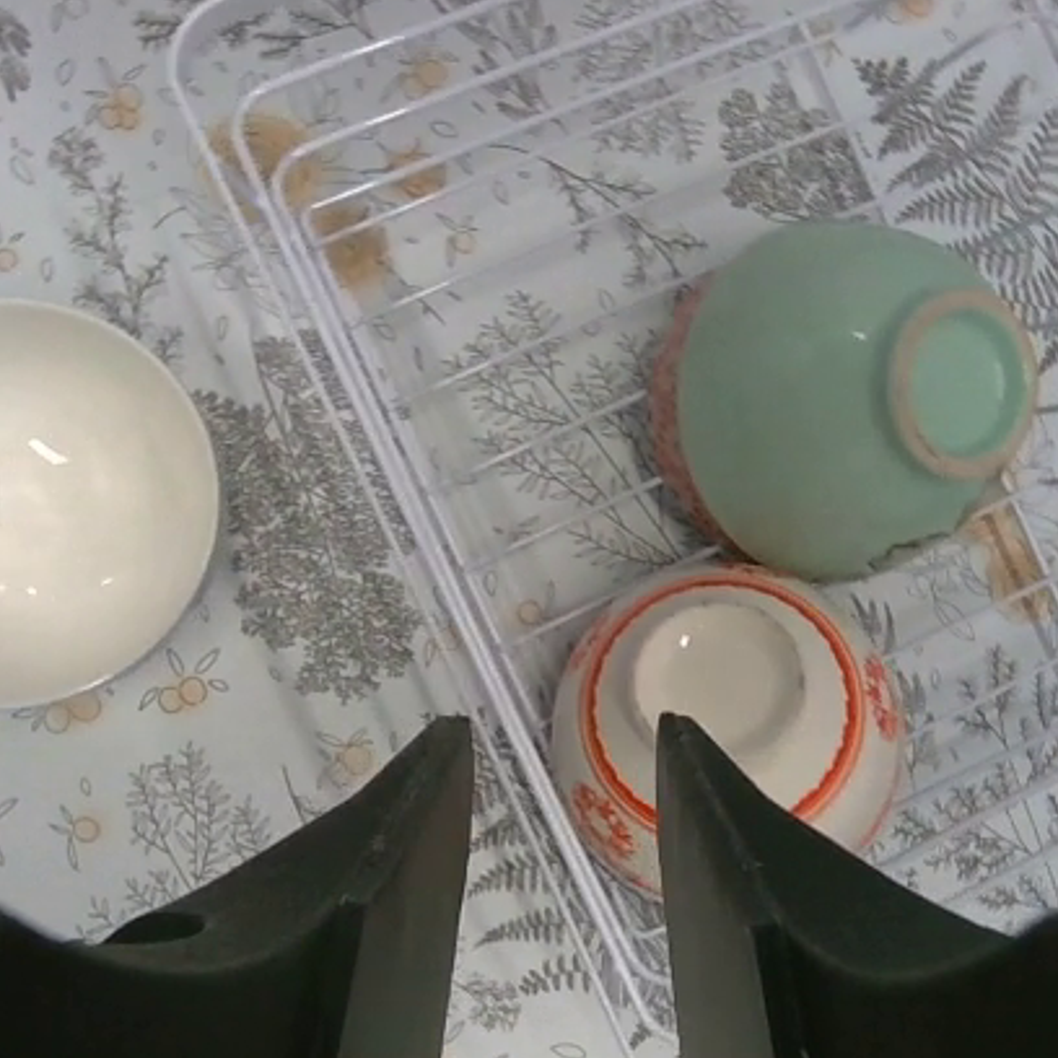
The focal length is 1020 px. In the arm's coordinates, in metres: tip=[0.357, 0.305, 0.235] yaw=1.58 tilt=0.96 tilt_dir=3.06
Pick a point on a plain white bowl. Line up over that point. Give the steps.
Plain white bowl: pixel (3, 486)
Spot straight below the gripper: (489, 713)
Error right in the image ≈ -0.166 m
Error up in the image ≈ 0.076 m
Image right, in the arm's axes = (cos(yaw), sin(yaw)) = (cos(1.58), sin(1.58)) = (-0.009, 1.000)
Image up, in the arm's axes = (-sin(yaw), cos(yaw)) = (-1.000, -0.009)
Move = error right × image right + error up × image up = -0.166 × (-0.009, 1.000) + 0.076 × (-1.000, -0.009) = (-0.075, -0.167) m
New position = tip + move = (0.357, 0.305) + (-0.075, -0.167) = (0.282, 0.138) m
Distance to move = √((-0.075)² + (-0.167)²) = 0.183 m
Lined up before the move (within 0.02 m)? 0.183 ≥ 0.02, so no
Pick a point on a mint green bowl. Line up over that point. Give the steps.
Mint green bowl: pixel (844, 387)
Spot straight below the gripper: (489, 713)
Error right in the image ≈ 0.093 m
Error up in the image ≈ 0.092 m
Image right, in the arm's axes = (cos(yaw), sin(yaw)) = (cos(1.58), sin(1.58)) = (-0.009, 1.000)
Image up, in the arm's axes = (-sin(yaw), cos(yaw)) = (-1.000, -0.009)
Move = error right × image right + error up × image up = 0.093 × (-0.009, 1.000) + 0.092 × (-1.000, -0.009) = (-0.093, 0.092) m
New position = tip + move = (0.357, 0.305) + (-0.093, 0.092) = (0.264, 0.397) m
Distance to move = √((-0.093)² + 0.092²) = 0.131 m
Lined up before the move (within 0.02 m)? 0.131 ≥ 0.02, so no
